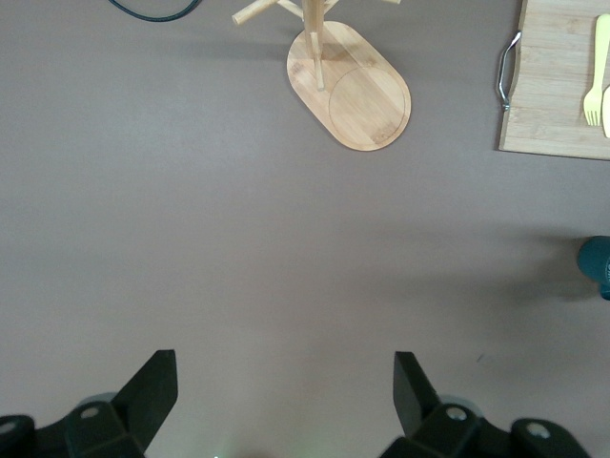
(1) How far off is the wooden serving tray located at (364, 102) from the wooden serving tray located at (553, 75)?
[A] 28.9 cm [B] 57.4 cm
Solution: A
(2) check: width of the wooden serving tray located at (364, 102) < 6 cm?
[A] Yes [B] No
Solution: B
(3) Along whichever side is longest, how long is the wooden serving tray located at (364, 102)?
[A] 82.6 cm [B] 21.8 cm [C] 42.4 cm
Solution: B
